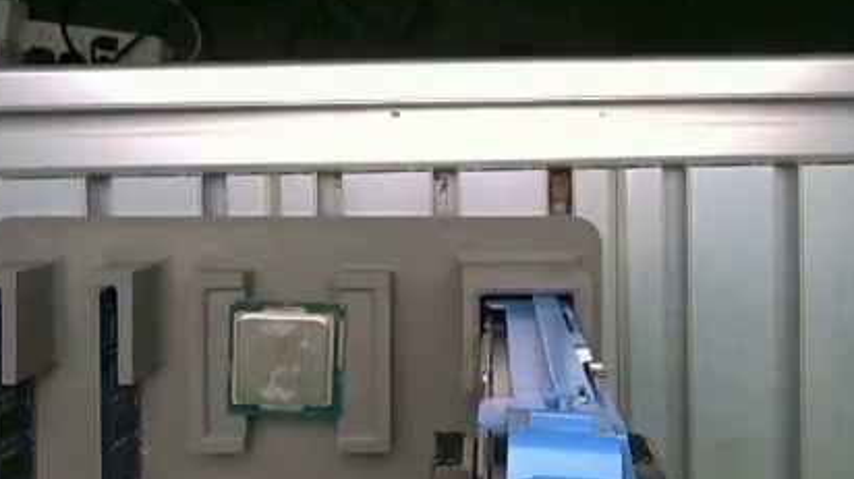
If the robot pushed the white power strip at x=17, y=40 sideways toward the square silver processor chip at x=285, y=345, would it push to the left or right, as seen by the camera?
right
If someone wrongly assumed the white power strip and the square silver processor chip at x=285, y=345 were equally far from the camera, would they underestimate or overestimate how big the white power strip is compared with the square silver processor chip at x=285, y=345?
underestimate
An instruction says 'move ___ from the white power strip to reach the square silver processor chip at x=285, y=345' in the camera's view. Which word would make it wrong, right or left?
left
